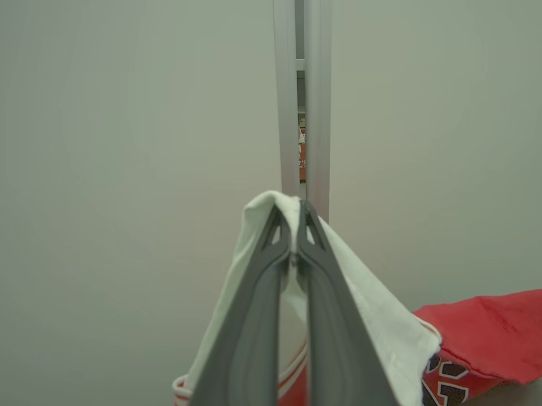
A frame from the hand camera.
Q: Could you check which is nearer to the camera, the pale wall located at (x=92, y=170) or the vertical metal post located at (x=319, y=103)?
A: the pale wall
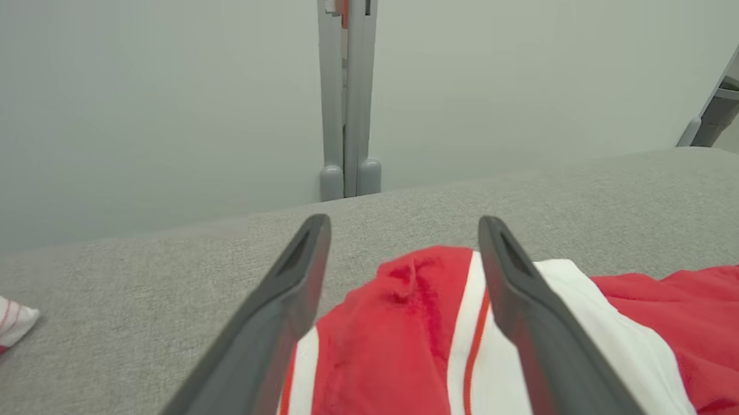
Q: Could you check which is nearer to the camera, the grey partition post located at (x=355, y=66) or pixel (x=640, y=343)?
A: pixel (x=640, y=343)
